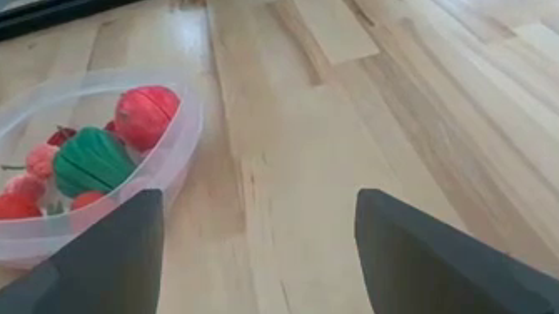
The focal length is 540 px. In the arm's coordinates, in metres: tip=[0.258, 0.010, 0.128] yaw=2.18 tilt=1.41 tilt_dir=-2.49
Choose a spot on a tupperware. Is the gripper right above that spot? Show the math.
Tupperware: pixel (62, 164)
Going straight down, the gripper lands: below the image
Error right in the image ≈ -0.136 m
Error up in the image ≈ 0.186 m
Image right, in the arm's axes = (cos(yaw), sin(yaw)) = (cos(2.18), sin(2.18)) = (-0.572, 0.820)
Image up, in the arm's axes = (-sin(yaw), cos(yaw)) = (-0.820, -0.572)
Move = error right × image right + error up × image up = -0.136 × (-0.572, 0.820) + 0.186 × (-0.820, -0.572) = (-0.075, -0.218) m
Goal = tip + move = (0.258, 0.010) + (-0.075, -0.218) = (0.183, -0.208) m
Distance to move = √((-0.075)² + (-0.218)²) = 0.231 m
Lined up (within 0.02 m)? 0.231 ≥ 0.02, so no
